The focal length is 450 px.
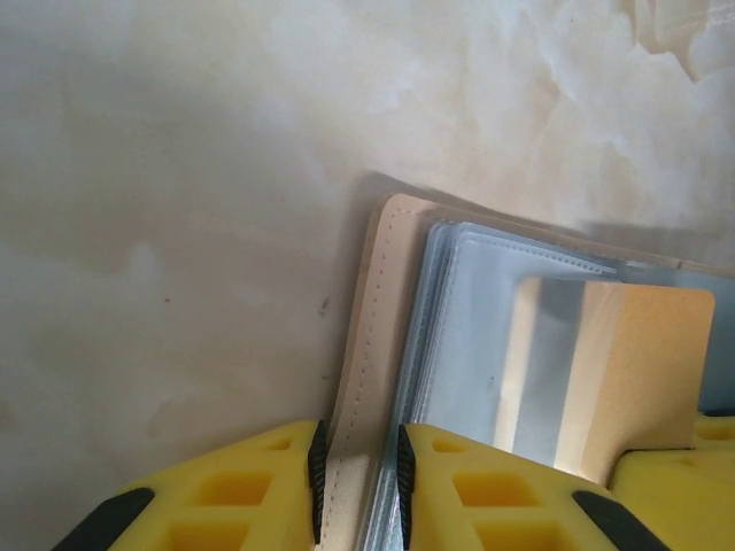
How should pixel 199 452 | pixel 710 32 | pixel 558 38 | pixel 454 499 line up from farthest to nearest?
pixel 710 32
pixel 558 38
pixel 199 452
pixel 454 499

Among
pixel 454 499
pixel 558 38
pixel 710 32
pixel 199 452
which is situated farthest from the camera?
pixel 710 32

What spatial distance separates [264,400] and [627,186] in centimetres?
12.0

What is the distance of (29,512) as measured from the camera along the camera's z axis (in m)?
0.072

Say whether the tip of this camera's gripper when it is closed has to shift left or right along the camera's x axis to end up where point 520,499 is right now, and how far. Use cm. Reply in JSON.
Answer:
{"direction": "right", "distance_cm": 2.3}

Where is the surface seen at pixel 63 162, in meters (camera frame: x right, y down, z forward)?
(-0.044, -0.017, 0.066)

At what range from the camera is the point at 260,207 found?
81 mm

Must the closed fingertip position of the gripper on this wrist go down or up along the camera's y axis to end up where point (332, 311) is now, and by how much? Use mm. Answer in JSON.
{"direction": "up", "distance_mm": 28}

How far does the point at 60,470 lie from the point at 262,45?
7.8 cm

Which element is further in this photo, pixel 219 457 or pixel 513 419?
pixel 513 419

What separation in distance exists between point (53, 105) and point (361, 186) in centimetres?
5.2

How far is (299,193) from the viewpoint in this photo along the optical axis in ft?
0.277

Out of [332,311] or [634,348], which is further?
[634,348]

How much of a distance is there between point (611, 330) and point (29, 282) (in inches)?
4.95

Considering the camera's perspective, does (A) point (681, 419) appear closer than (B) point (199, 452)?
No

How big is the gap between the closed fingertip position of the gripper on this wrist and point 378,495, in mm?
15

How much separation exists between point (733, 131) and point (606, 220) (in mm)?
74

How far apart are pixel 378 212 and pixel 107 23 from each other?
0.177 feet

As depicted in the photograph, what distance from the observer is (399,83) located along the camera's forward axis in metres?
0.090

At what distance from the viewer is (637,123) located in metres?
0.131

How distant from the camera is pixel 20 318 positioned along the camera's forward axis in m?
0.067

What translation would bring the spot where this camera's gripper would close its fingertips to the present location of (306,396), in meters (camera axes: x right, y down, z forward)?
(-0.012, -0.010, -0.001)

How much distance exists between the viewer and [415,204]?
0.311 feet

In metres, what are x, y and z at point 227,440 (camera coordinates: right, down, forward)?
(-0.025, 0.031, 0.086)

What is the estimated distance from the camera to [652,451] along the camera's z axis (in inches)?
4.83

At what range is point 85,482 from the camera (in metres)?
0.075

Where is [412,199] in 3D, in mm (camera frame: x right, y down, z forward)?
(11, -17, 95)
